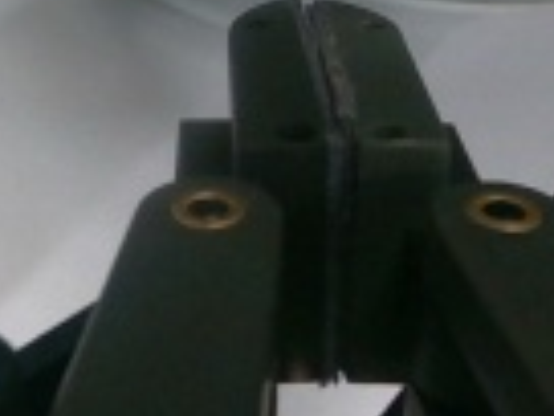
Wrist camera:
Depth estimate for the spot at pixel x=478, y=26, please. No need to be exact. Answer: It's about 7 in away.
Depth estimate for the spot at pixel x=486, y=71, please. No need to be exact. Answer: It's about 7 in away.
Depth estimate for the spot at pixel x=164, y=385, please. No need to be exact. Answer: It's about 2 in away.
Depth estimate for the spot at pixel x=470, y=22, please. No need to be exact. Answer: It's about 7 in away.
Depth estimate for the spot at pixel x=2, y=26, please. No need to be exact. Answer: It's about 6 in away.
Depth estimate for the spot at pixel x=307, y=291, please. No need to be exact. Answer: It's about 3 in away.
